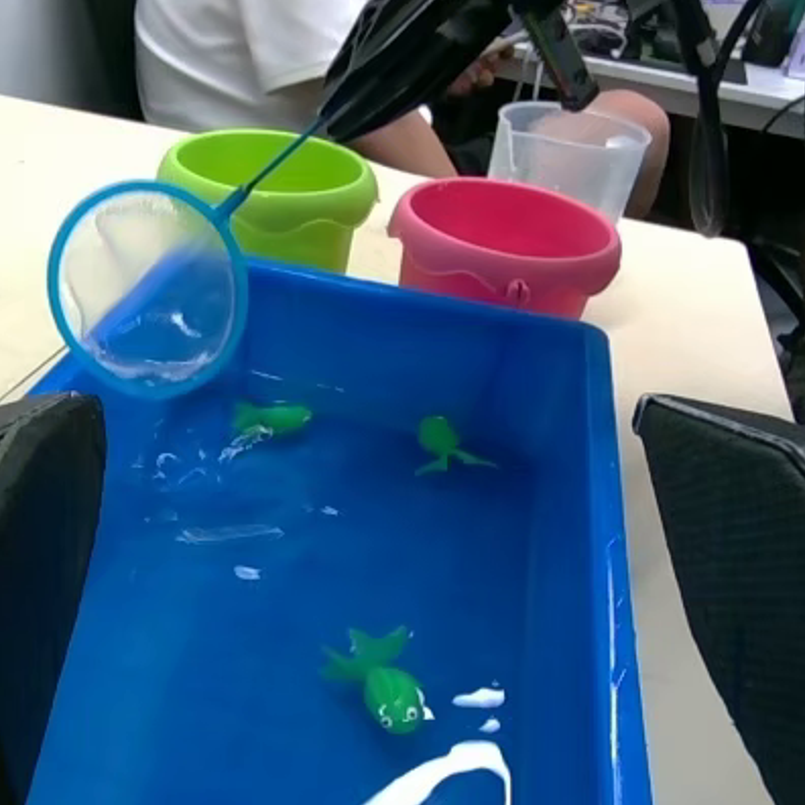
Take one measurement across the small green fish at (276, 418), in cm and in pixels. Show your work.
True size ≈ 3.4 cm
Edge pixels: (234, 417), (309, 420)
Size in pixels = sqrt((309 - 234)^2 + (420 - 417)^2) = 75 px
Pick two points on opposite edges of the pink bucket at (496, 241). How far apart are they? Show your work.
True size ≈ 10.9 cm
Edge pixels: (390, 221), (618, 265)
Size in pixels = sqrt((618 - 390)^2 + (265 - 221)^2) = 232 px
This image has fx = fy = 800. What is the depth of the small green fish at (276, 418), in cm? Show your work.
Distance from the camera = focal length * true size / size in pixels = 800 * 3.4 / 75 = 36.3 cm
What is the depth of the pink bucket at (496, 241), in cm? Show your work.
Distance from the camera = focal length * true size / size in pixels = 800 * 10.9 / 232 = 37.6 cm
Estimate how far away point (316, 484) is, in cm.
33.5
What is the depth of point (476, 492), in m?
0.34
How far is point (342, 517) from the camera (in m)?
0.32
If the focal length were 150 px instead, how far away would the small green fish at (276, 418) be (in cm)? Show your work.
Distance from the camera = focal length * true size / size in pixels = 150 * 3.4 / 75 = 6.8 cm
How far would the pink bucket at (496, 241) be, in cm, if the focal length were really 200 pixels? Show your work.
Distance from the camera = focal length * true size / size in pixels = 200 * 10.9 / 232 = 9.4 cm
